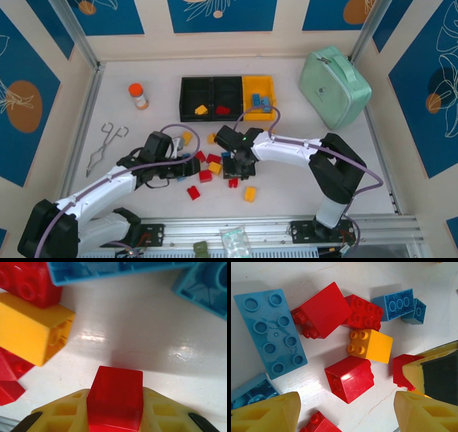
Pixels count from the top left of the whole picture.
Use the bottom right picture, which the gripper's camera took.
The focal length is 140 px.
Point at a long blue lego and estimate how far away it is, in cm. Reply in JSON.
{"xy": [270, 330], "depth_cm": 10.0}
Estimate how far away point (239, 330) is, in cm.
10.6
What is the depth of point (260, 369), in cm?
11.7
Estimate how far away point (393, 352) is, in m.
0.22
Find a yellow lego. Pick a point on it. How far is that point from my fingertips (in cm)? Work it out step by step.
Where the fingertips would meet: at (347, 398), depth ≈ 9.4 cm
Yellow lego: at (371, 345), depth ≈ 14.6 cm
Forward = object depth - fingertip depth = 14.6 - 9.4 = 5.2 cm
Right of the fingertips ≈ 2.7 cm
Down from the fingertips ≈ -3.6 cm
Total distance = √(forward² + right² + down²) = √(5.2² + 2.7² + (-3.6)²) = 6.9 cm
